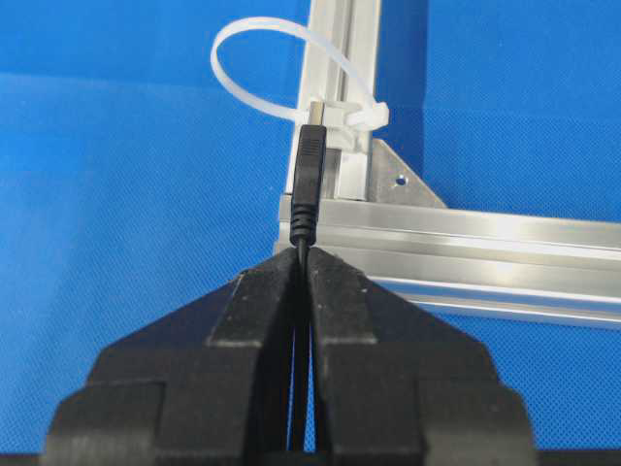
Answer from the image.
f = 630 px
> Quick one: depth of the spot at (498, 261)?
8.4 in
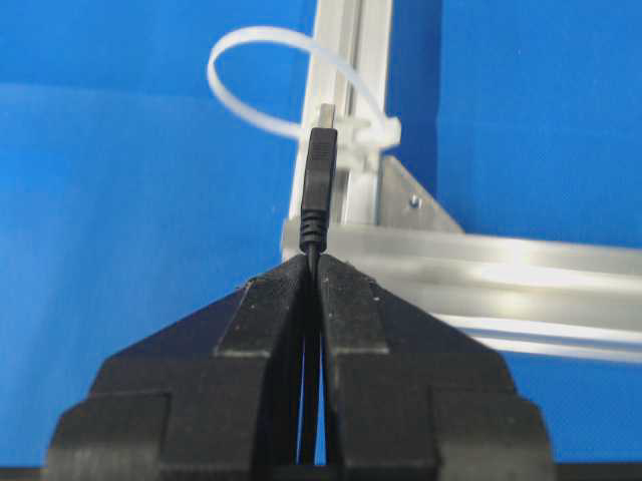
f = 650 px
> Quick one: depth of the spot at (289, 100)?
10.6 in
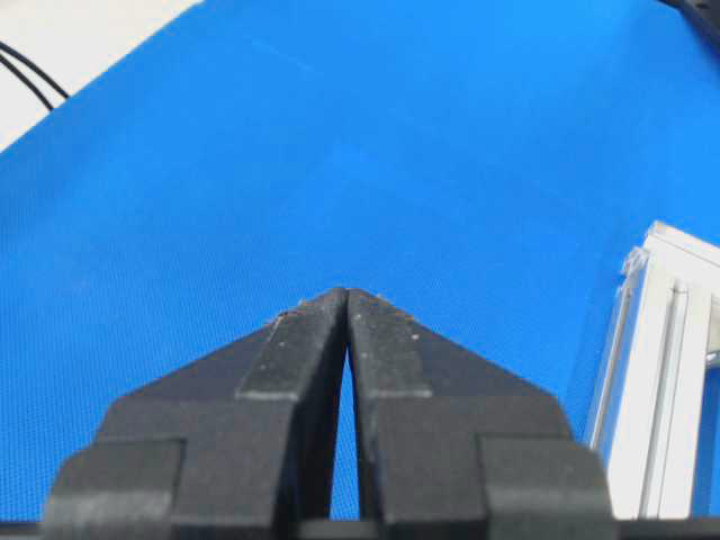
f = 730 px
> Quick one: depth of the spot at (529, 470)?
2.7 in
